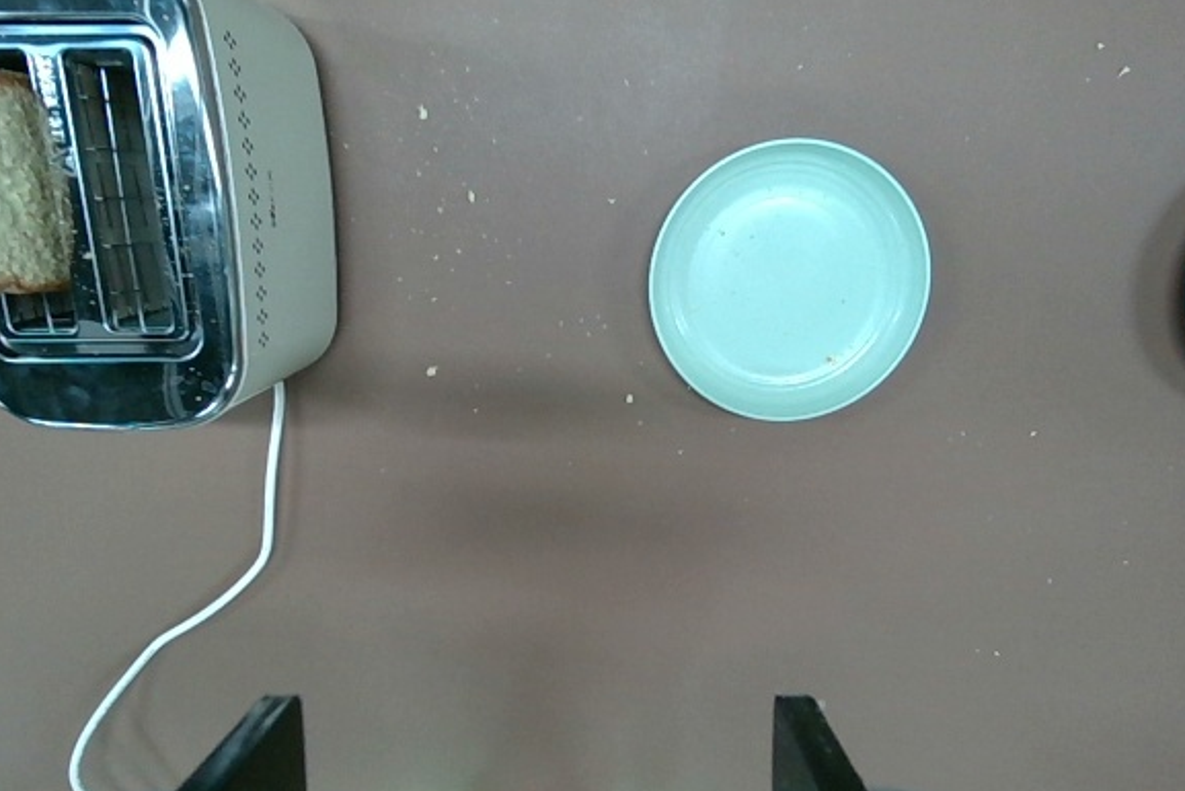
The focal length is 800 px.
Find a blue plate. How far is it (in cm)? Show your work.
Position in the image: (793, 264)
Opposite edges: (650, 280), (929, 280)
Apparent span = 929 - 650 = 279 px
Real span ≈ 19.6 cm
Distance = focal length · real span / apparent span = 800 · 19.6 / 279 = 56.2 cm
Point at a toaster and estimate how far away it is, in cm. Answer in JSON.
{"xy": [177, 85], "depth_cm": 38.3}
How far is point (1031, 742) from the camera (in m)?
0.679
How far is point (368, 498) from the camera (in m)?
0.631
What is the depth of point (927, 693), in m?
0.668
